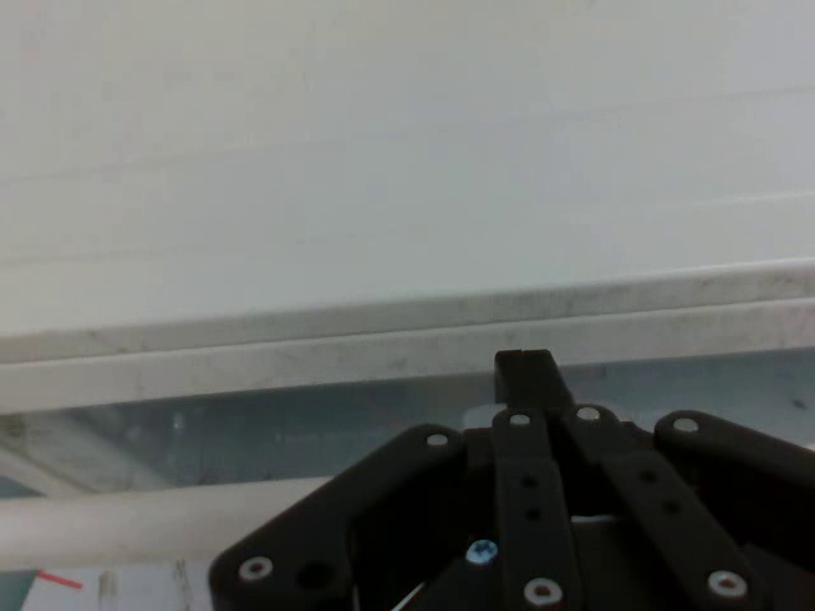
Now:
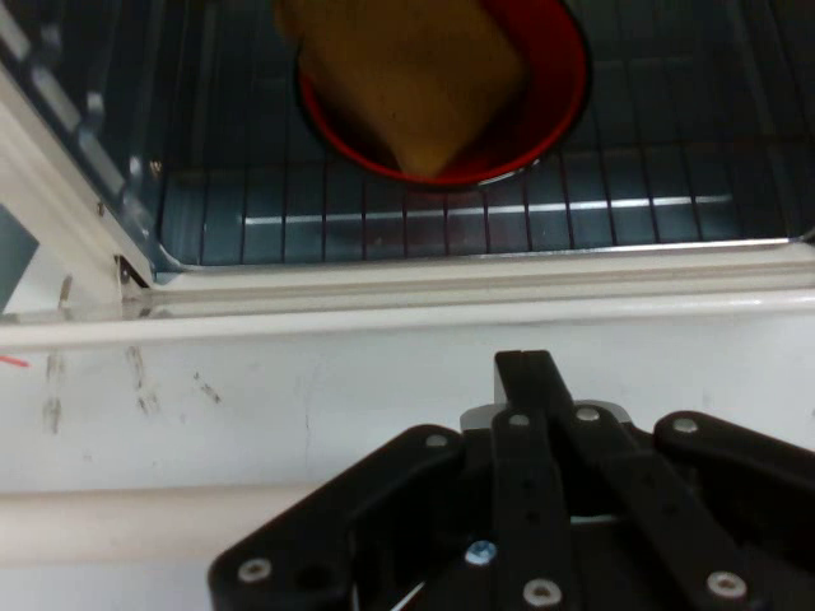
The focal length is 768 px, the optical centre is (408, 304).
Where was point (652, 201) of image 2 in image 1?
hidden
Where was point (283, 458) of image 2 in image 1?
out of view
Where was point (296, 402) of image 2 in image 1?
out of view
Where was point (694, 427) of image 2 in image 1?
on the gripper
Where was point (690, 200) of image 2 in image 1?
hidden
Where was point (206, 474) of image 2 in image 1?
out of view
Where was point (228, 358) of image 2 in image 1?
hidden
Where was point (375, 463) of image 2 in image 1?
on the gripper
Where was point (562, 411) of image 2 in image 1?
on the gripper
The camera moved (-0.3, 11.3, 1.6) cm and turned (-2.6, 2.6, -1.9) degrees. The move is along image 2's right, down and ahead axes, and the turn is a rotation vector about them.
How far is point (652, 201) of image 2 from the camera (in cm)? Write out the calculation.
Match in image 1: hidden, so can't triangulate
Depth ≈ 42.0 cm
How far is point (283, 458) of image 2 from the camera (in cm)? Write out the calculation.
Match in image 1: out of view, so can't triangulate
Depth ≈ 43.9 cm
